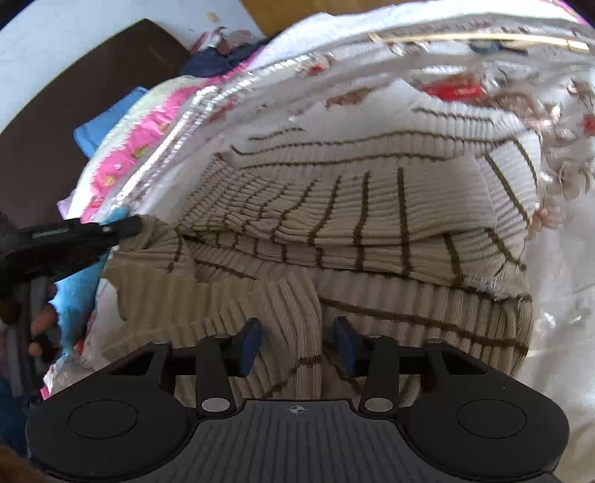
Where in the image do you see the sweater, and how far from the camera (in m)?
[353,216], 0.188 m

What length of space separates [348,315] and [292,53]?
0.888 m

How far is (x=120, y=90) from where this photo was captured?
861 mm

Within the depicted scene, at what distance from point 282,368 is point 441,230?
0.120m

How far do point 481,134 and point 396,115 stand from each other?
0.280 feet

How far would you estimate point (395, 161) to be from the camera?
0.213 metres

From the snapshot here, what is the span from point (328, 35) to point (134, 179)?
2.408 feet

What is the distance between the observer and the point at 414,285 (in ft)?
0.503

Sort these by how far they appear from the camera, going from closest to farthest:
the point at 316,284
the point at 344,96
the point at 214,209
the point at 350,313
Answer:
the point at 350,313 < the point at 316,284 < the point at 214,209 < the point at 344,96

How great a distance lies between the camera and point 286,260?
20.9 centimetres

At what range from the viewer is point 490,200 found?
0.476ft

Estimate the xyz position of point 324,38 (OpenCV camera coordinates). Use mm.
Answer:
(81, -692, 670)

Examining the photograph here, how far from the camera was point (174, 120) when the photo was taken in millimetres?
767

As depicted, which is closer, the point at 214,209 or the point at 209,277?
the point at 209,277

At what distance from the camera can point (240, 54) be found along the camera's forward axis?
3.029ft

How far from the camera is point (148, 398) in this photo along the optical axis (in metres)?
0.053

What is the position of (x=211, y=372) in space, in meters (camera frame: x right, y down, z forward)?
(-0.024, 0.031, 0.069)

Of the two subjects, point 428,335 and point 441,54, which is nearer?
point 428,335
